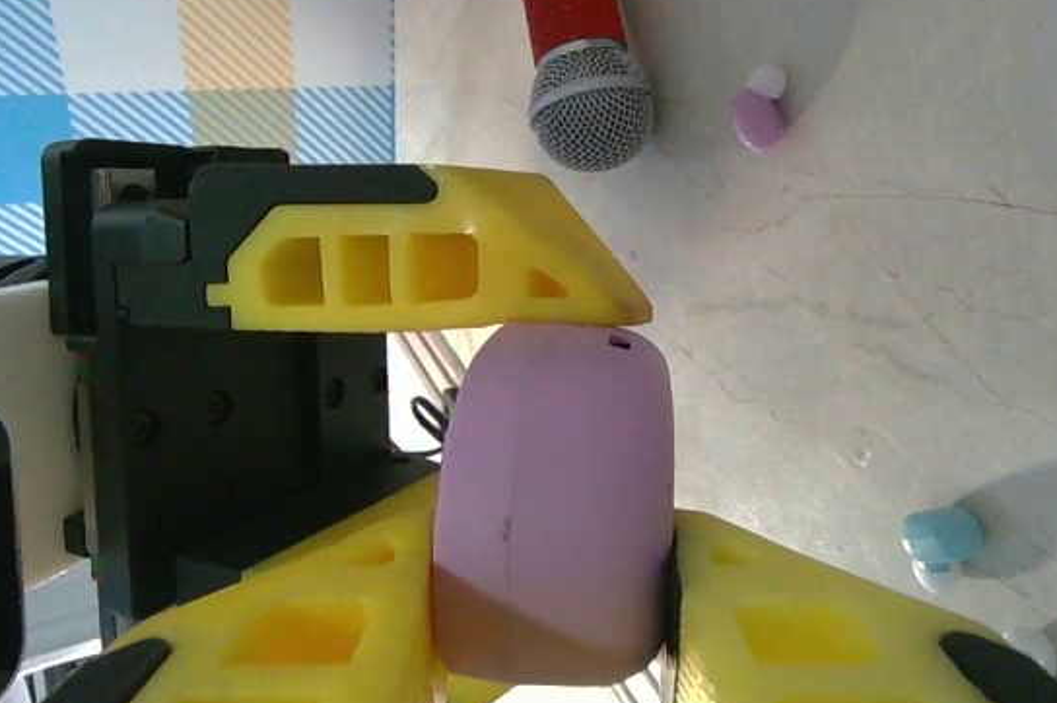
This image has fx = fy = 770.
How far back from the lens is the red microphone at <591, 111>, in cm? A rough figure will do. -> about 29 cm
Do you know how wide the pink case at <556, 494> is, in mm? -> about 25 mm
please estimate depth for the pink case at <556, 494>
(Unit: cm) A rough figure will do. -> about 8 cm
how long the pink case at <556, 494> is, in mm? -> about 40 mm
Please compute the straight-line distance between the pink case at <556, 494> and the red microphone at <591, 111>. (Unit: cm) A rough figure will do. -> about 23 cm
